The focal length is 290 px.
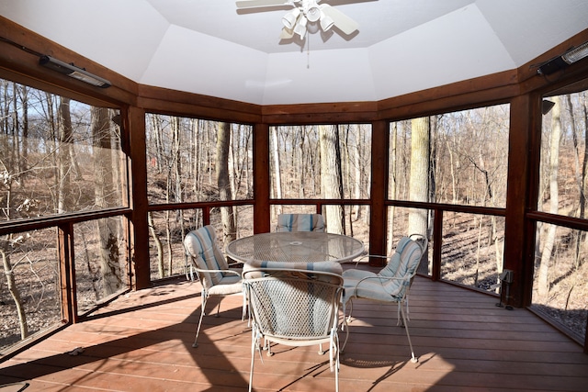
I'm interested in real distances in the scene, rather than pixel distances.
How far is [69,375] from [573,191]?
4.43 meters

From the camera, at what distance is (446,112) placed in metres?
3.85

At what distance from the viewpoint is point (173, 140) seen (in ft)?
14.6

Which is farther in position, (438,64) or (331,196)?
(331,196)

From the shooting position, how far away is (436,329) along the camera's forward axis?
2752mm

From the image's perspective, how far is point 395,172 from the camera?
4508mm

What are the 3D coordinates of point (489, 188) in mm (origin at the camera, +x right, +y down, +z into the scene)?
(2472, -93, 3633)

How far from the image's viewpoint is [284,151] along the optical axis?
16.3 feet

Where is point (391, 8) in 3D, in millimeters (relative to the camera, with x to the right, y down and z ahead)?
(1012, -1939, 2969)

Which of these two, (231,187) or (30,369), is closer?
(30,369)

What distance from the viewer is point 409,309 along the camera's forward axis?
10.4 ft

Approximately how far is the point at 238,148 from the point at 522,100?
3808 millimetres

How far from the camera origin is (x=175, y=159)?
454 cm

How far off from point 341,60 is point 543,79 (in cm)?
230

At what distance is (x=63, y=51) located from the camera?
101 inches

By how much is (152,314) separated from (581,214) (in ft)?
13.8

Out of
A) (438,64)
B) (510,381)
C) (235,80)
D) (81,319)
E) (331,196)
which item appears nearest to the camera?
(510,381)

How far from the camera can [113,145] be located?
3.48 m

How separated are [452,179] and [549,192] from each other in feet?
3.96

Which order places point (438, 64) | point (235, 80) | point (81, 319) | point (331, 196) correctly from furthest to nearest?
point (331, 196)
point (235, 80)
point (438, 64)
point (81, 319)

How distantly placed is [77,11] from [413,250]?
3.44 meters

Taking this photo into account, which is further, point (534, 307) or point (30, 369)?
point (534, 307)

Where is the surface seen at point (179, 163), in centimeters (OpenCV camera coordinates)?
(-182, -51, 458)
